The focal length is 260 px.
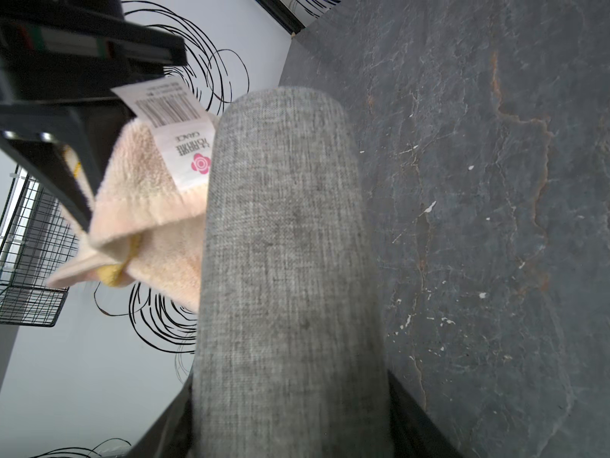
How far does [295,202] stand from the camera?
88 mm

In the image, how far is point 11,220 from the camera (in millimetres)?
444

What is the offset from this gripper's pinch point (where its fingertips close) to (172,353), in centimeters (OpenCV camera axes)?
(-37.0, 27.7, 60.7)

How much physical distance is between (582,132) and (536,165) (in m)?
0.036

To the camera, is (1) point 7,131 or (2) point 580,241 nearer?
(1) point 7,131

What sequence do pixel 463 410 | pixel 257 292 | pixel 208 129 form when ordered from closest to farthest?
pixel 257 292 → pixel 208 129 → pixel 463 410

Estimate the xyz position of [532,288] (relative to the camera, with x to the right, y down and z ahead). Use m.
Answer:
(0.193, 0.047, 0.225)

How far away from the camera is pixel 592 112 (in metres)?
0.226

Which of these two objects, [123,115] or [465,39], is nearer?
[123,115]

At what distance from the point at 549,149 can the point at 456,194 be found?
0.080 meters

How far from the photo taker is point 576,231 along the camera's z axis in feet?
0.702

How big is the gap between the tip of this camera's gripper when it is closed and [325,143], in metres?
0.083

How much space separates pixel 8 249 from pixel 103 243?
55.2 centimetres

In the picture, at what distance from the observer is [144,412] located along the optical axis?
0.680 meters

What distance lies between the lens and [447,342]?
26.1cm

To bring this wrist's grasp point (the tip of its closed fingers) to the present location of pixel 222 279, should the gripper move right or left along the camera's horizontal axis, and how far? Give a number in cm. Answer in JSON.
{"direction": "left", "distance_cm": 2.3}

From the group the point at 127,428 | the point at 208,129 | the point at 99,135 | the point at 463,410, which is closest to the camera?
the point at 99,135

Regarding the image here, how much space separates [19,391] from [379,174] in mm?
847

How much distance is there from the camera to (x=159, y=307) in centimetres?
66.8

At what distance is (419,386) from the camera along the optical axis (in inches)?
10.56

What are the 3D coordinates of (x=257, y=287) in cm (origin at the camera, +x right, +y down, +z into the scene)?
(-1.5, 1.7, 7.8)

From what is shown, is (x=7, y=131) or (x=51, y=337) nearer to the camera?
(x=7, y=131)

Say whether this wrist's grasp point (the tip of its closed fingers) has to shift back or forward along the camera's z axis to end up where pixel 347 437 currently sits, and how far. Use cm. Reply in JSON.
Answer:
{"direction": "back", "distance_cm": 2.5}

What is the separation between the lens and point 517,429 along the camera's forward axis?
0.209m

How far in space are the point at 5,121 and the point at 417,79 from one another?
41.8 cm

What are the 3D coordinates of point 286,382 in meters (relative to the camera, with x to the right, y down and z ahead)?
(-0.005, 0.040, 0.070)

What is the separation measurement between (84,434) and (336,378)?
0.894 metres
